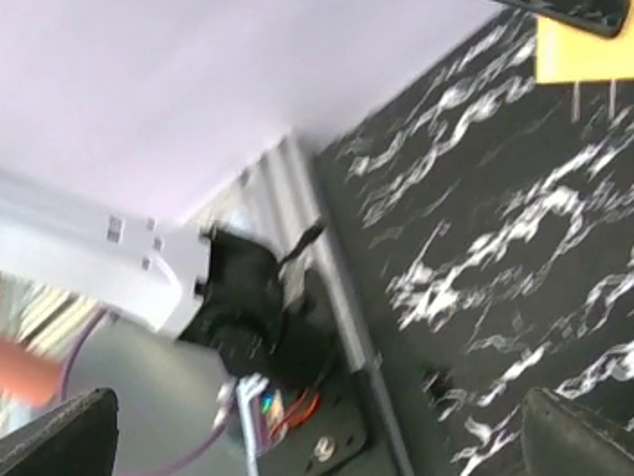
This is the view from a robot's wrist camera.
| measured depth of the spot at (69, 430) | 12.0 cm. |
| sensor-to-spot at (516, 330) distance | 48.3 cm. |
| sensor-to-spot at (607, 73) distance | 25.2 cm. |
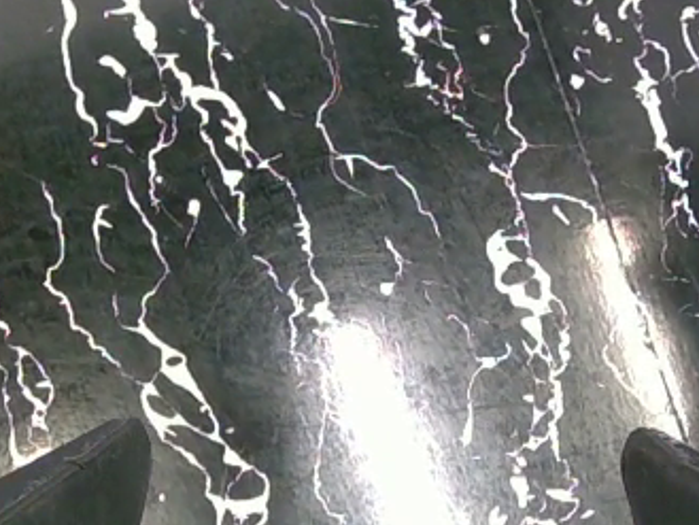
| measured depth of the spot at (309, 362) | 36.1 cm. |
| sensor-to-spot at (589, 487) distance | 37.6 cm. |
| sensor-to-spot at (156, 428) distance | 34.8 cm. |
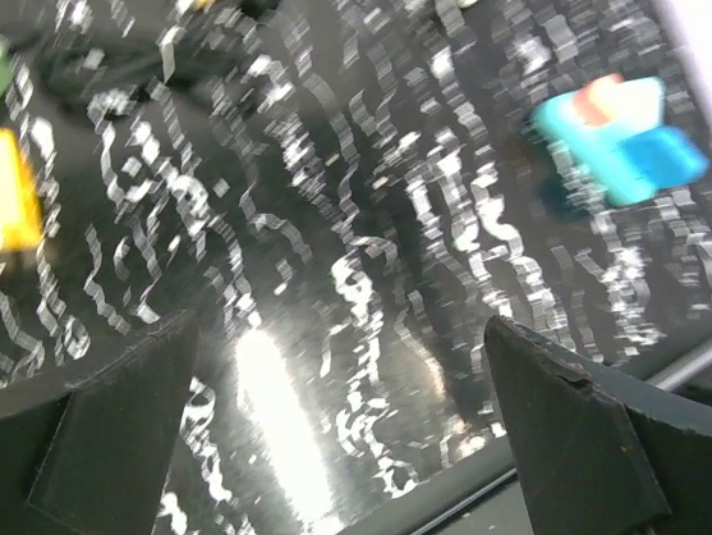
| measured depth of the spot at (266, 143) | 42.6 cm. |
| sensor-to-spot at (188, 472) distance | 36.0 cm. |
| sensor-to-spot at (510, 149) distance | 52.2 cm. |
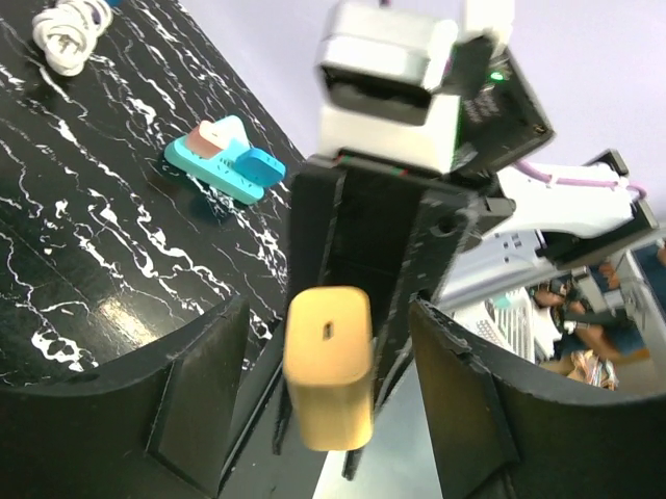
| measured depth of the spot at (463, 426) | 8.9 cm. |
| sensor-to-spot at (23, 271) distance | 37.8 cm. |
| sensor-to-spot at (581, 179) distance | 37.8 cm. |
